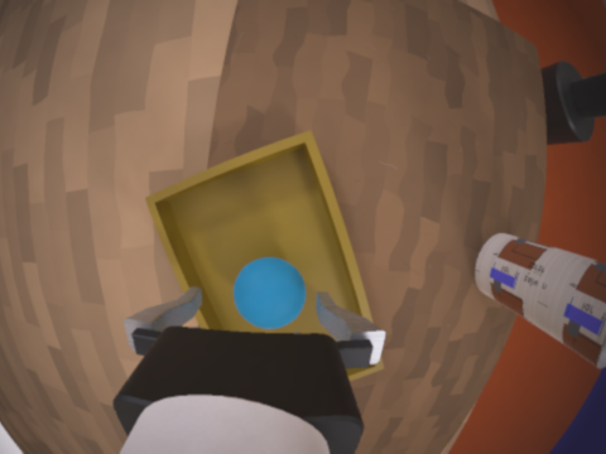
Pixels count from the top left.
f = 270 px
Q: distance between the ball seen at x=269, y=293 and the can seen at x=552, y=294? Use a full sentence.

The real-world distance between the ball seen at x=269, y=293 and the can seen at x=552, y=294 is approximately 0.16 metres.

Q: distance between the tray seen at x=260, y=227 and the spot at x=432, y=114? Use a full sentence.

The real-world distance between the tray seen at x=260, y=227 and the spot at x=432, y=114 is approximately 0.15 metres.

Q: distance between the spot at x=273, y=193 and the spot at x=568, y=222? Use a full sentence.

The real-world distance between the spot at x=273, y=193 and the spot at x=568, y=222 is approximately 2.14 metres.

